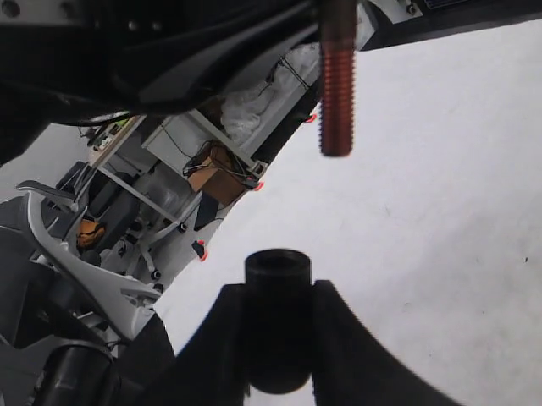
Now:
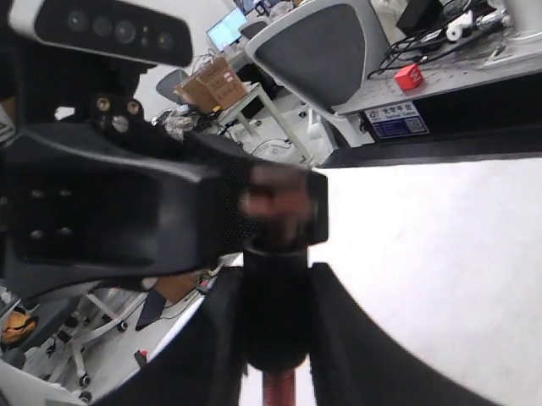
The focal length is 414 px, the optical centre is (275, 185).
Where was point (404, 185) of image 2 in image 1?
[456, 57]
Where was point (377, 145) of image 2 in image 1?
[426, 17]
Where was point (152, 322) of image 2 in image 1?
[208, 223]
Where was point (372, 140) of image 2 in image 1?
[420, 14]
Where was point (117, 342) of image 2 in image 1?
[180, 241]
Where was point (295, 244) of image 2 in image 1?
moved
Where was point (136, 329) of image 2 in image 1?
[195, 229]
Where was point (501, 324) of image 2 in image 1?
out of view
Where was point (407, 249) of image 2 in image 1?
[459, 124]
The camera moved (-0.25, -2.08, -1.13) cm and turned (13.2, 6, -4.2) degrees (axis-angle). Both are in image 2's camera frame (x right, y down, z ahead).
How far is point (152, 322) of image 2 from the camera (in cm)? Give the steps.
Same point in image 1: (208, 223)
Lens distortion: small
Corrected for the turn = (208, 223) rotated by (-13.2, -6, 4.2) degrees = (151, 318)
Parallax in y = 318 − 322 = -4 px, too small to triangulate
Depth ≈ 219.3 cm
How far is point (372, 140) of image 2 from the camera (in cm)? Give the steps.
Same point in image 1: (420, 14)
Lens distortion: small
Corrected for the turn = (420, 14) rotated by (-13.2, -6, 4.2) degrees = (373, 129)
Parallax in y = 129 − 140 = -11 px
Pixels from centre = 129 − 185 = -56 px
Depth = (focal length × move down − pixels from centre × move ahead) ÷ parallax = (414 × (-2.08) − (-56) × (-1.13)) ÷ (-11) = (-861.12 − 63.28) ÷ (-11) = -924.4 ÷ (-11) = 84.0 cm
